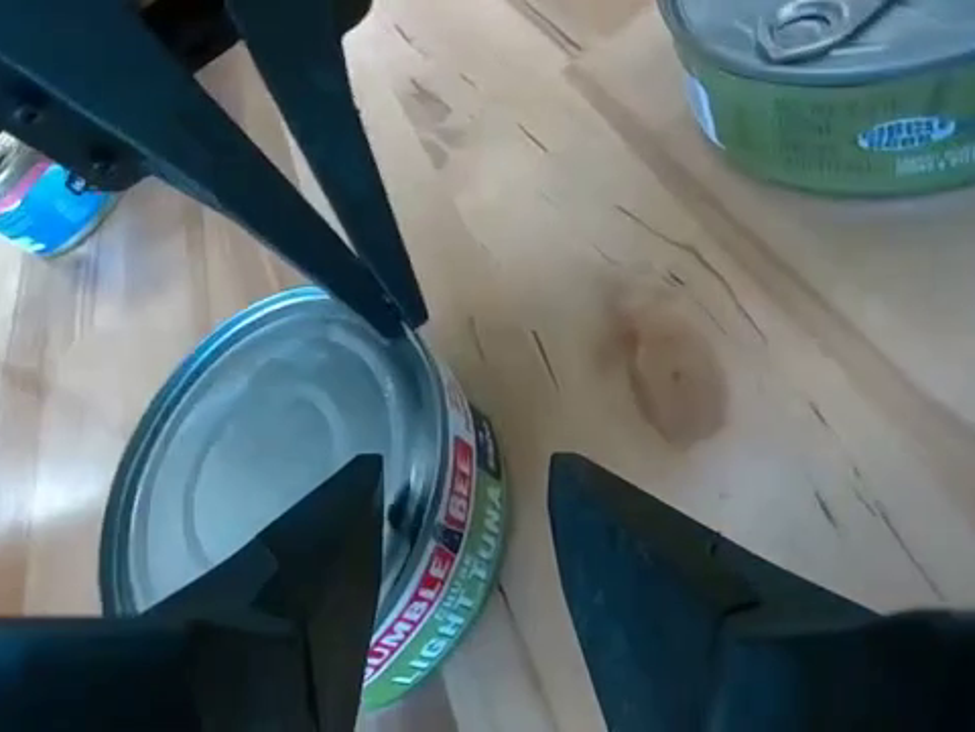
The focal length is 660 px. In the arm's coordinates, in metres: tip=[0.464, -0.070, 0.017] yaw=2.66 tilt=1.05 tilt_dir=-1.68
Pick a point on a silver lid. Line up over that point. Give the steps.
Silver lid: at (864, 39)
Going straight down, the gripper lands at: (475, 486)
Error right in the picture ≈ 0.077 m
Error up in the picture ≈ 0.058 m
Picture right, in the arm's axes = (cos(yaw), sin(yaw)) = (cos(2.66), sin(2.66)) = (-0.886, 0.463)
Picture up, in the arm's axes = (-sin(yaw), cos(yaw)) = (-0.463, -0.886)
Move = error right * picture right + error up * picture up = 0.077 * (-0.886, 0.463) + 0.058 * (-0.463, -0.886) = (-0.095, -0.016) m
Target = tip + move = (0.464, -0.070) + (-0.095, -0.016) = (0.369, -0.086) m
Length of the move = sqrt((-0.095)^2 + (-0.016)^2) = 0.096 m
Already lined up (within 0.02 m)? 0.096 >= 0.02, so no
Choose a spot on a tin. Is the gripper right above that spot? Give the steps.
Tin: at (295, 389)
Going straight down, the gripper lands at: (475, 486)
Error right in the picture ≈ -0.043 m
Error up in the picture ≈ 0.033 m
Picture right, in the arm's axes = (cos(yaw), sin(yaw)) = (cos(2.66), sin(2.66)) = (-0.886, 0.463)
Picture up, in the arm's axes = (-sin(yaw), cos(yaw)) = (-0.463, -0.886)
Move = error right * picture right + error up * picture up = -0.043 * (-0.886, 0.463) + 0.033 * (-0.463, -0.886) = (0.023, -0.049) m
Target = tip + move = (0.464, -0.070) + (0.023, -0.049) = (0.487, -0.119) m
Length of the move = sqrt(0.023^2 + (-0.049)^2) = 0.054 m
Lined up (within 0.02 m)? 0.054 >= 0.02, so no
